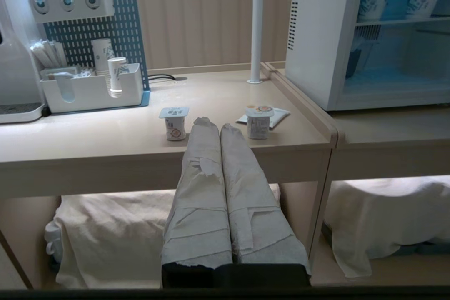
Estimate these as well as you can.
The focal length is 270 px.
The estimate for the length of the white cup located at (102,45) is 0.090 meters.
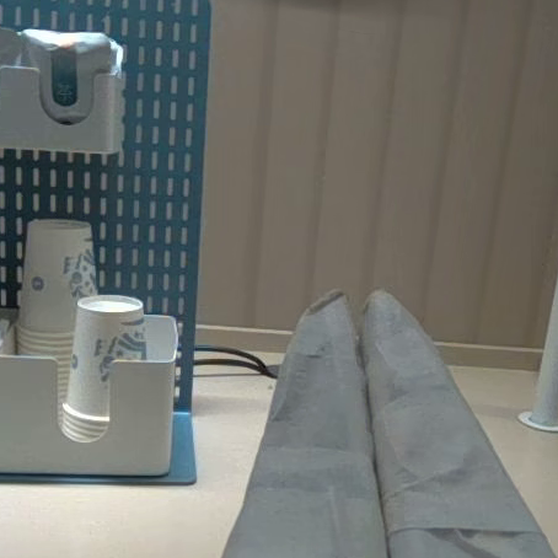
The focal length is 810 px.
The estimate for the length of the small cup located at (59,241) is 0.095 meters.
